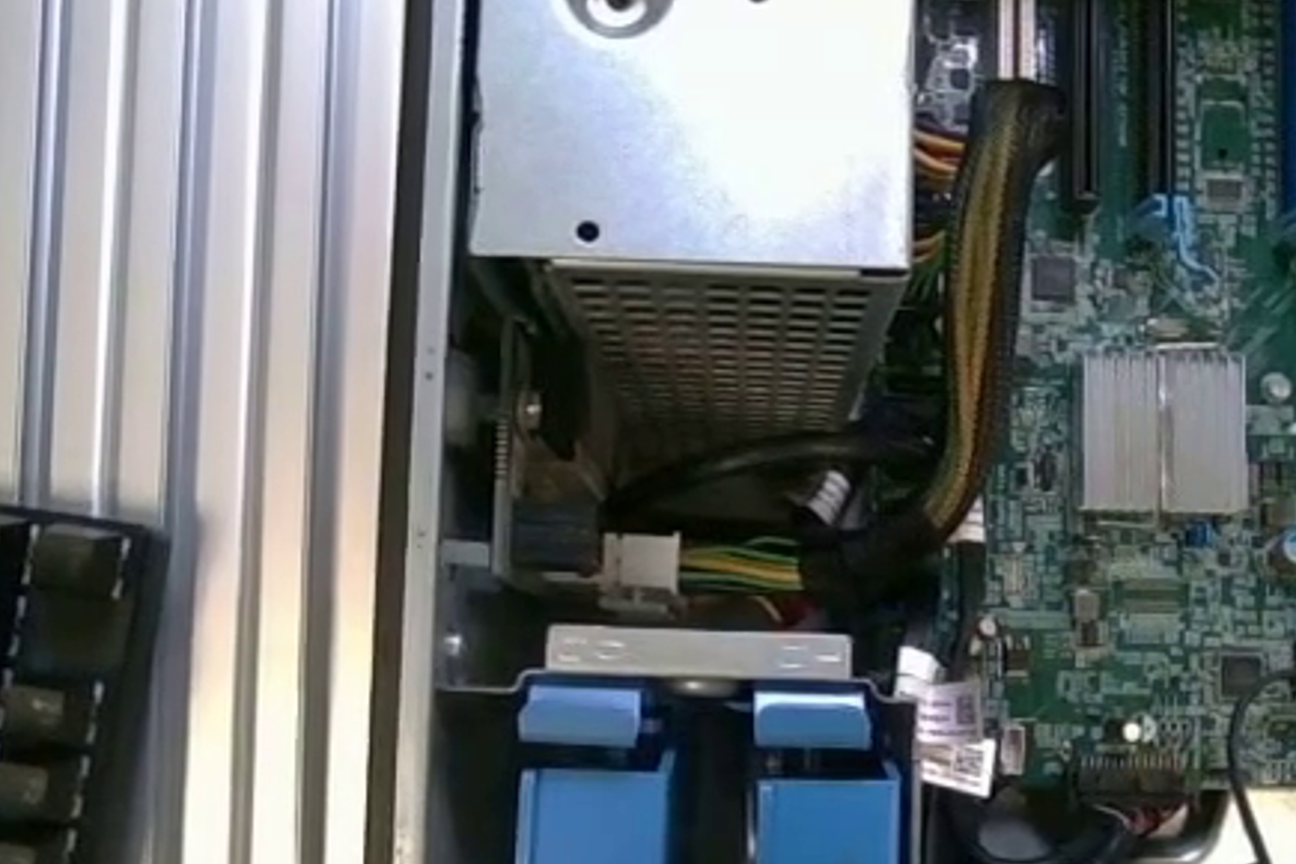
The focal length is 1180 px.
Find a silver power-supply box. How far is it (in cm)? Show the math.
Location: (695, 43)
Edge pixels: (475, 167), (910, 172)
Size in pixels = √((910 - 475)² + (172 - 167)²) = 435 px
True size ≈ 6.1 cm
Distance = focal length × true size / size in pixels = 1180 × 6.1 / 435 = 16.5 cm
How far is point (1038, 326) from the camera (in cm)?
31.2
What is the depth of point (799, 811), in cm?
16.8
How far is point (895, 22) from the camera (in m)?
0.166
